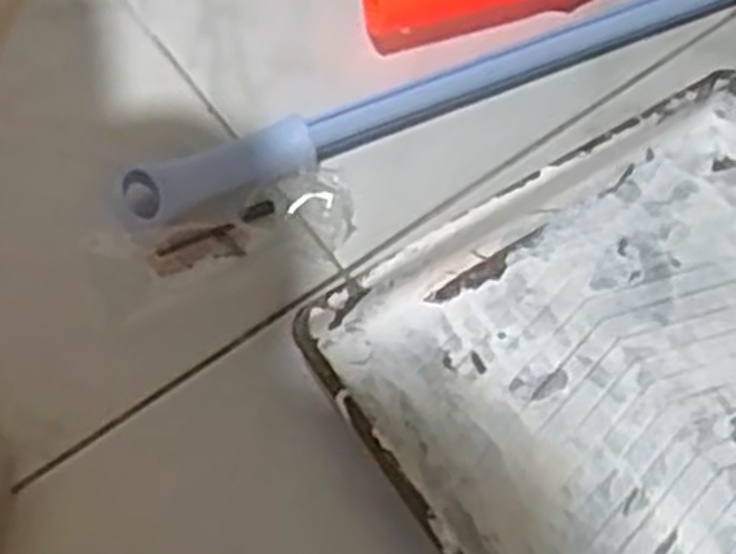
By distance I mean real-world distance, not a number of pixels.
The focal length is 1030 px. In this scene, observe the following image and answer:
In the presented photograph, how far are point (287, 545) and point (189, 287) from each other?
0.465ft

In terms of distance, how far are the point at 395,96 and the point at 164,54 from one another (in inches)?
5.42

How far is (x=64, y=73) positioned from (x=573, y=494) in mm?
353

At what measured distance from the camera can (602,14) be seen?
24.18 inches

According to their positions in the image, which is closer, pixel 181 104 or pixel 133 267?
pixel 133 267

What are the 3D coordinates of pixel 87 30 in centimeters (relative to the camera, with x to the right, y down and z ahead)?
(-16.4, -14.4, 58.6)

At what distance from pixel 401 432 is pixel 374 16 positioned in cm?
24.1

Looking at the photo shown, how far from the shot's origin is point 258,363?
513mm

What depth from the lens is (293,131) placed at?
0.545 m

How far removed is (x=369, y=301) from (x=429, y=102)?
0.131m

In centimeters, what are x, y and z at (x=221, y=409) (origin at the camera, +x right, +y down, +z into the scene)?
(-7.3, 6.6, 50.3)

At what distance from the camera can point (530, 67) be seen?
598mm

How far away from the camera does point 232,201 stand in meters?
0.546

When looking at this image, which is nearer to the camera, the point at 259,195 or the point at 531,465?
the point at 531,465

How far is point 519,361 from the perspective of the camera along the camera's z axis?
508mm

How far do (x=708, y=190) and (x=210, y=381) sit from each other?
284 mm

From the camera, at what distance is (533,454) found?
19.21 inches

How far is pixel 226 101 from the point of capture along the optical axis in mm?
583

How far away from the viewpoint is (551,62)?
0.604 metres

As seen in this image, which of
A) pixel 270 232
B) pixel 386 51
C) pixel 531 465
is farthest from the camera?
pixel 386 51

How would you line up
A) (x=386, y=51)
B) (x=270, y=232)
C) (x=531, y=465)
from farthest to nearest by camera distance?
1. (x=386, y=51)
2. (x=270, y=232)
3. (x=531, y=465)

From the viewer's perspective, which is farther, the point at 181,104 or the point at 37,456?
the point at 181,104

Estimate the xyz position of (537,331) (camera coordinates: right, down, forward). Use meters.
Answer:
(0.082, 0.026, 0.515)
